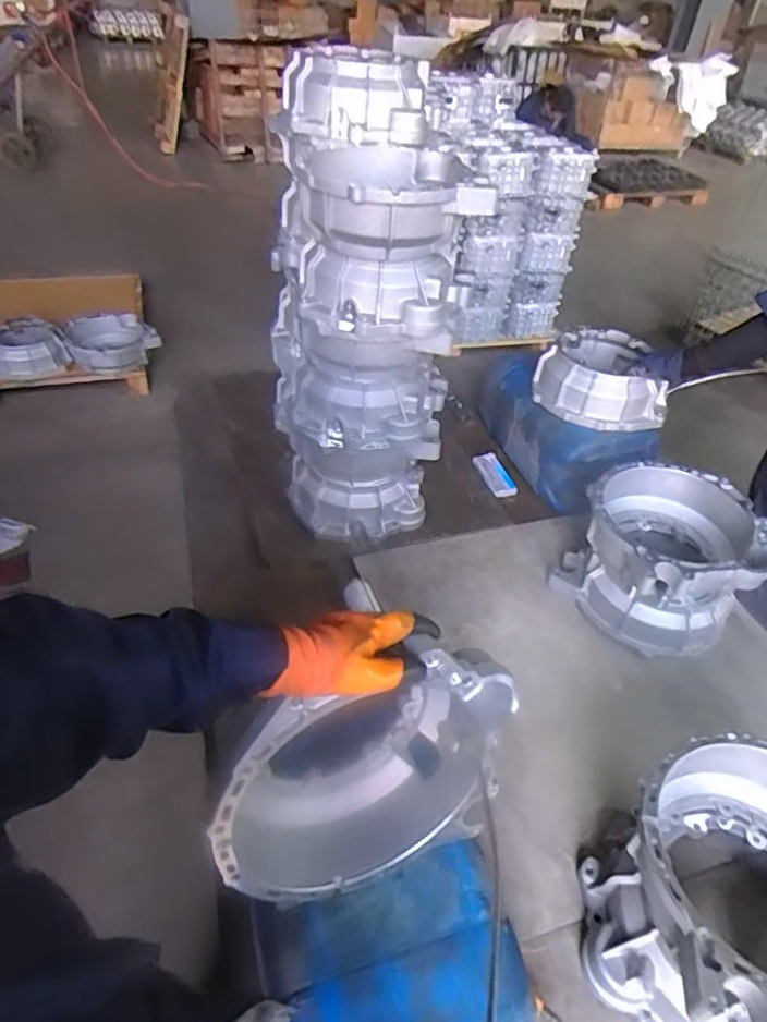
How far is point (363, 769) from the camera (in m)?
0.614
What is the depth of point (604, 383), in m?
1.510
